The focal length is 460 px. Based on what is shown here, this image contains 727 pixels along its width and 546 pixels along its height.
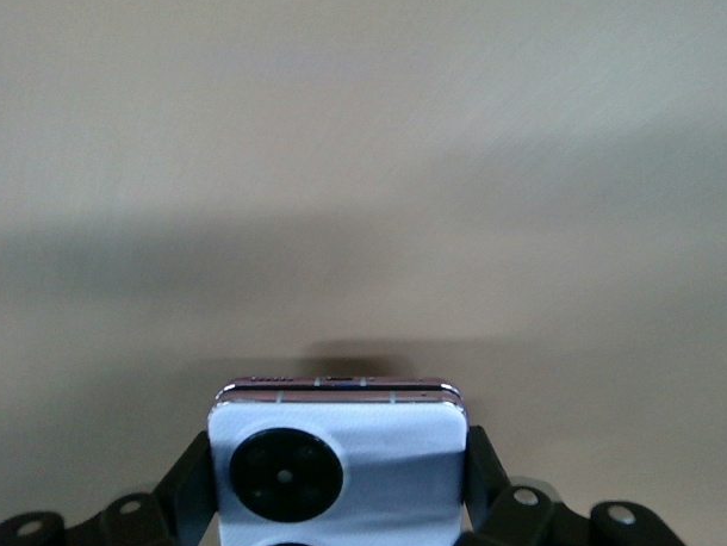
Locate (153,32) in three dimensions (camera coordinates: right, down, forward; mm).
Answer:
(-73, -83, 160)

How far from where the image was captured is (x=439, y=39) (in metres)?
0.157

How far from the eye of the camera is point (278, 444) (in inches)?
5.14

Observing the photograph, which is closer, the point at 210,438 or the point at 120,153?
the point at 210,438

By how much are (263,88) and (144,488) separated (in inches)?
6.44

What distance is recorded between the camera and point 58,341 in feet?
0.596

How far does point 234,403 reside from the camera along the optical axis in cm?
13.2

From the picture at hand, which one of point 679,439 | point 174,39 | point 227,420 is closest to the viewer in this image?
point 227,420

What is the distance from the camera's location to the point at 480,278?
171mm

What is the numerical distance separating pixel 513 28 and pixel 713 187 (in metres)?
0.092

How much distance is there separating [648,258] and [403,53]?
11.6 centimetres

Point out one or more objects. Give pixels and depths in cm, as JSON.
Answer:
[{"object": "lavender flip phone", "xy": [381, 445], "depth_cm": 13.3}]

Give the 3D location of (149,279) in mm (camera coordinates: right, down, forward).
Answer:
(-81, 3, 176)

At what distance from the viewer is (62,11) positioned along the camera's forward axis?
0.523 ft

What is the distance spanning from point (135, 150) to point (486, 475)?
158 millimetres

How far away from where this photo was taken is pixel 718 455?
181mm

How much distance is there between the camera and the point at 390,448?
0.133 meters

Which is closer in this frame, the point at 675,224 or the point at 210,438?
the point at 210,438
